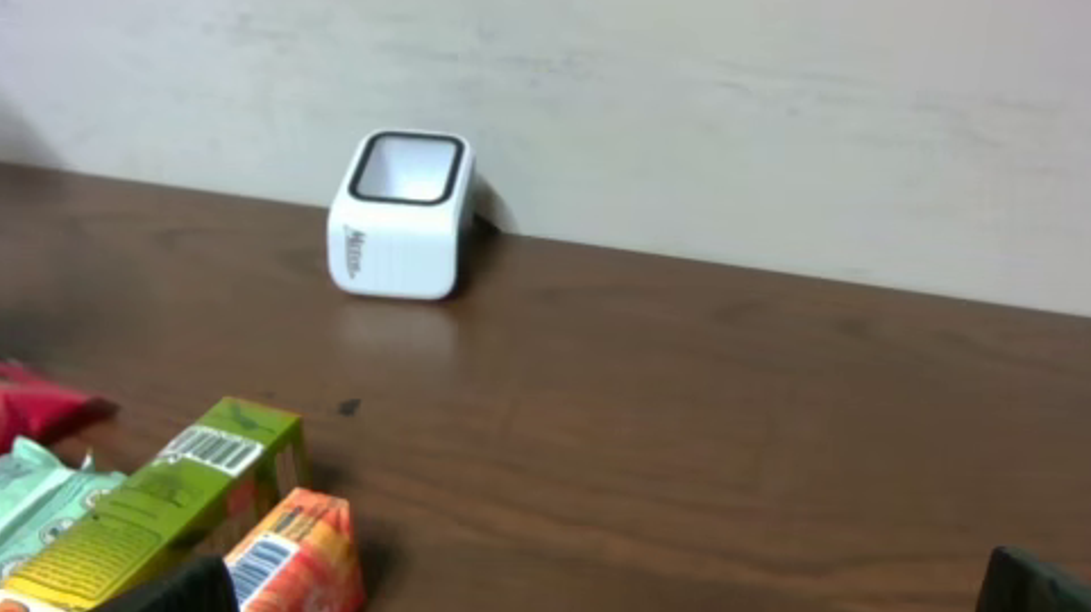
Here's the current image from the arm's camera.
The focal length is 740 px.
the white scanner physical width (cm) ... 9.1
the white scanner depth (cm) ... 48.5
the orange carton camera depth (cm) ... 23.9
